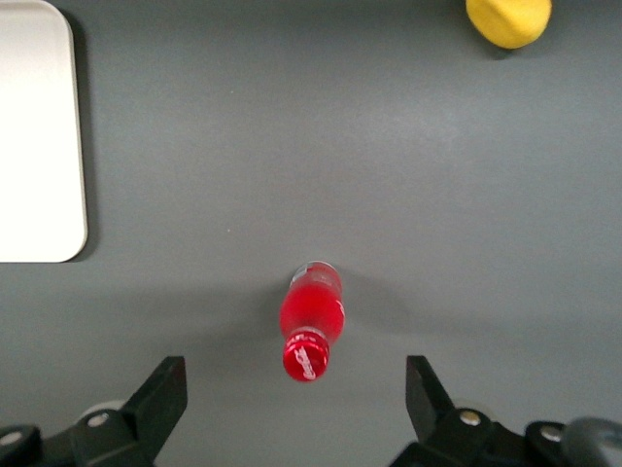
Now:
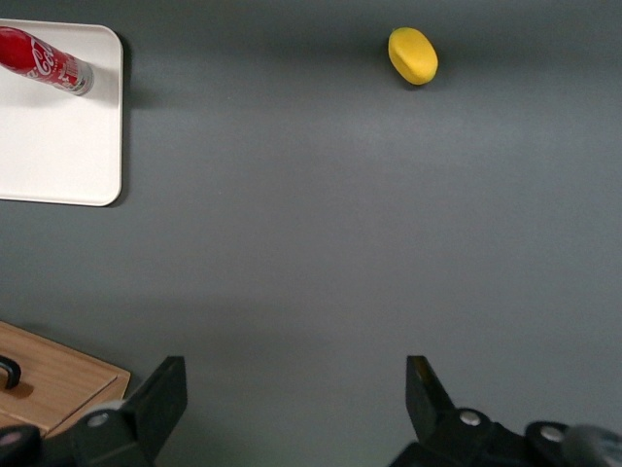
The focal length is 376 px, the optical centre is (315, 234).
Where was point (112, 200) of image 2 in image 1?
[77, 252]
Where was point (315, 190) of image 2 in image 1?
[367, 216]
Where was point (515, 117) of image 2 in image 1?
out of view
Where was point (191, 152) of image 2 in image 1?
[183, 174]
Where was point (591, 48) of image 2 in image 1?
out of view
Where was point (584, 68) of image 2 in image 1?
out of view
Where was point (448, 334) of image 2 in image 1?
[573, 409]
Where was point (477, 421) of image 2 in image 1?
on the gripper
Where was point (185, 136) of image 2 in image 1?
[172, 153]
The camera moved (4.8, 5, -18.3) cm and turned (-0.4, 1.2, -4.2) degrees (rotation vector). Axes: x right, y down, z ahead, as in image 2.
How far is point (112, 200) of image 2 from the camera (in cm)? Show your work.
Match in image 1: (77, 252)
Lens distortion: small
Corrected for the turn = (77, 252) rotated by (0.4, -1.2, 4.2) degrees = (65, 232)
Shift in x = 65 - 112 = -47 px
Pixels from centre = 65 - 315 = -250 px
Depth = (focal length · move right - pixels from centre · move ahead) / shift = (376 · 4.8 - (-250) · (-18.3)) / (-47) = (1804.8 - 4575) / (-47) = -2770.2 / (-47) = 58.9 cm
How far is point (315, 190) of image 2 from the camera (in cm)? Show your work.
Match in image 1: (367, 216)
Lens distortion: small
Corrected for the turn = (367, 216) rotated by (0.4, -1.2, 4.2) degrees = (360, 217)
Shift in x = 360 - 315 = 45 px
Pixels from centre = 360 - 315 = 45 px
Depth = (focal length · move right - pixels from centre · move ahead) / shift = (376 · 4.8 - 45 · (-18.3)) / 45 = (1804.8 - (-823.5)) / 45 = 2628.3 / 45 = 58.4 cm
